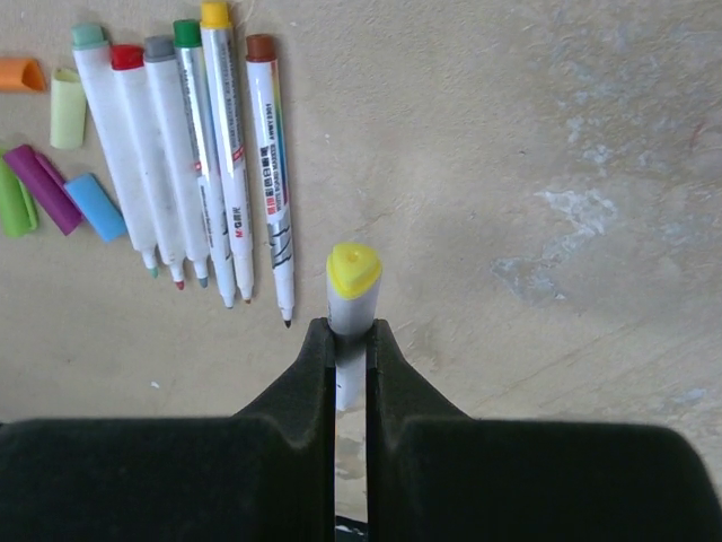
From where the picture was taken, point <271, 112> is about 17.9 cm away.
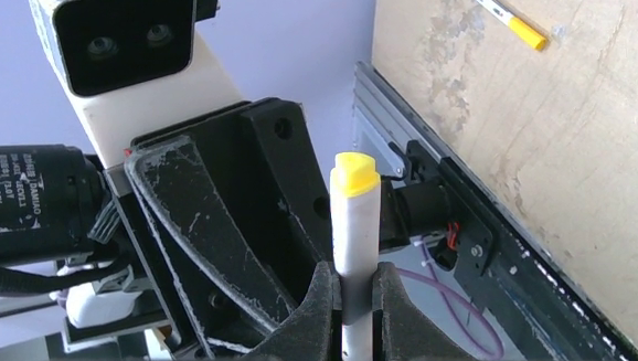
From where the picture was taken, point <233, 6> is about 65.7 cm away.
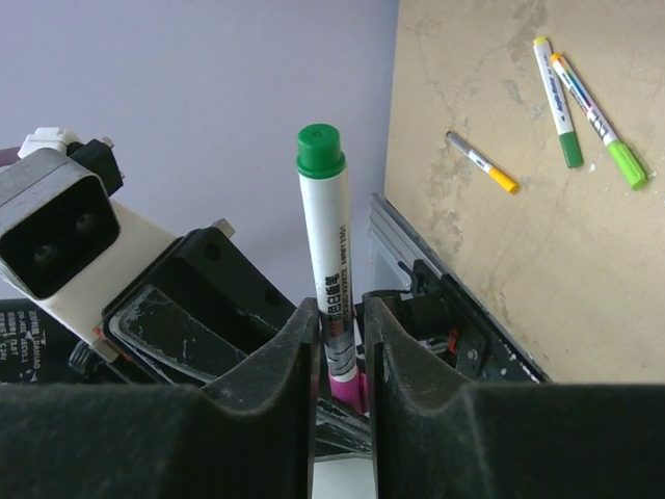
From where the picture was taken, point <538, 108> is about 42.3 cm away.
